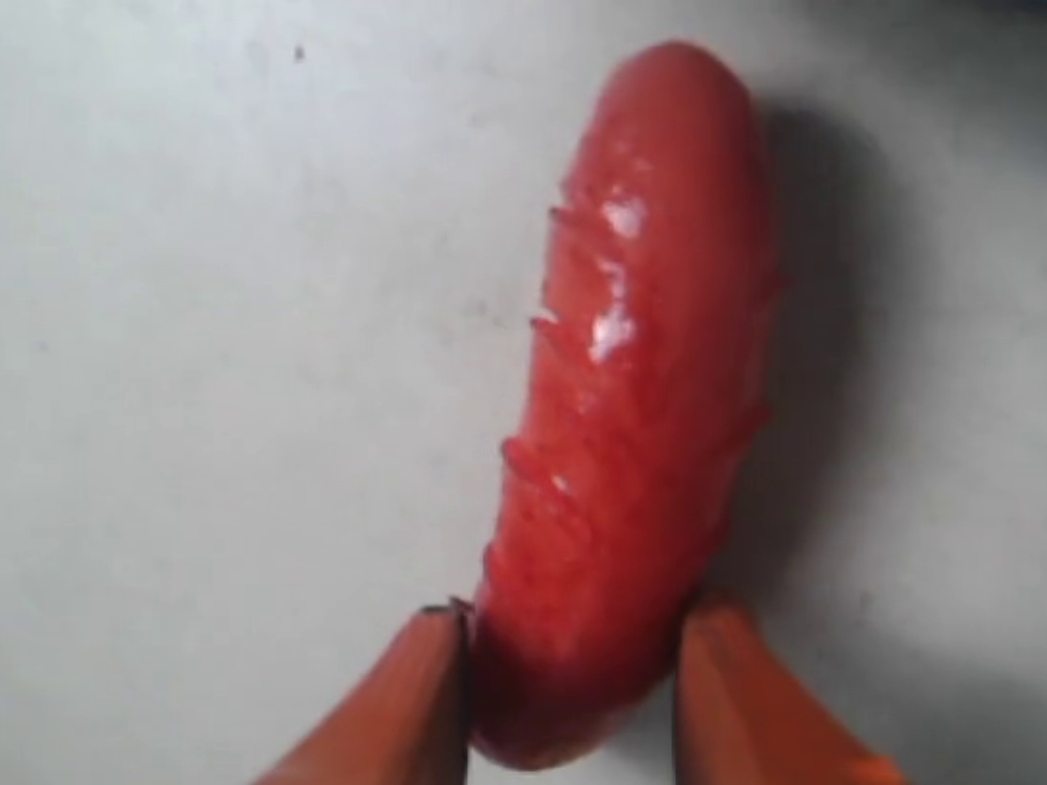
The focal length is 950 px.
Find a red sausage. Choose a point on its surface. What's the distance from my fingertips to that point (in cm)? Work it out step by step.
Where the fingertips would meet: at (576, 674), depth ≈ 12.0 cm
Red sausage: at (645, 395), depth ≈ 9.7 cm
Ahead = object depth - fingertip depth = 9.7 - 12.0 = -2.3 cm
Right of the fingertips ≈ 0.7 cm
Down from the fingertips ≈ -3.5 cm
Total distance = sqrt(ahead^2 + right^2 + down^2) = sqrt((-2.3)^2 + 0.7^2 + (-3.5)^2) = 4.2 cm
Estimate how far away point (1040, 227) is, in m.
0.117
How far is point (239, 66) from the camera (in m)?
0.136
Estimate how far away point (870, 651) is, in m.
0.136
